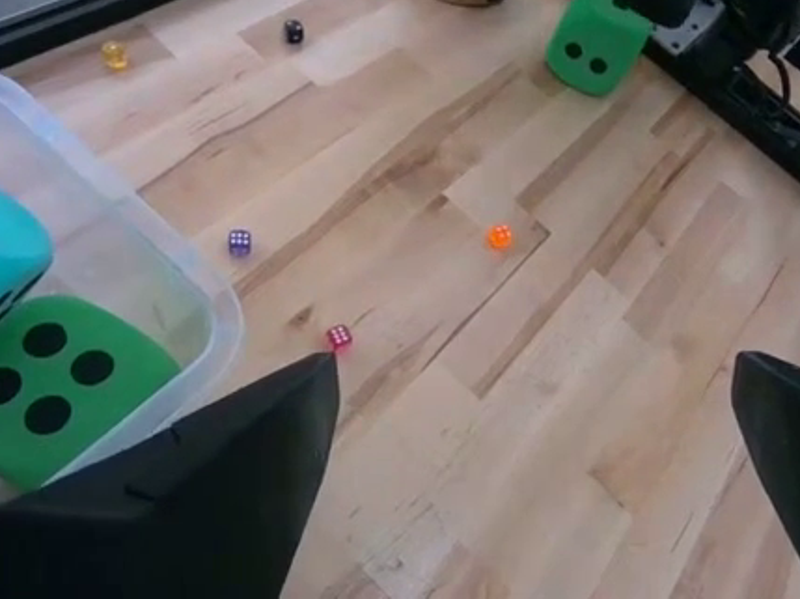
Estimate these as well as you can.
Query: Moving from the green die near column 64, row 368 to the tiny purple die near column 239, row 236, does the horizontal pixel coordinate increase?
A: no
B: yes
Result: B: yes
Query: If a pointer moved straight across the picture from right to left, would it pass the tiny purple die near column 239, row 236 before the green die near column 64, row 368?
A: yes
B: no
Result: A: yes
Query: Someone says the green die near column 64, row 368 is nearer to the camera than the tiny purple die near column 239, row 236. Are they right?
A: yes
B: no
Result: A: yes
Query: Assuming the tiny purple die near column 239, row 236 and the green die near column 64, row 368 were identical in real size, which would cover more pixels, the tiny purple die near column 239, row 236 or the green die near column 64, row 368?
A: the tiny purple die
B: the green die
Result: B: the green die
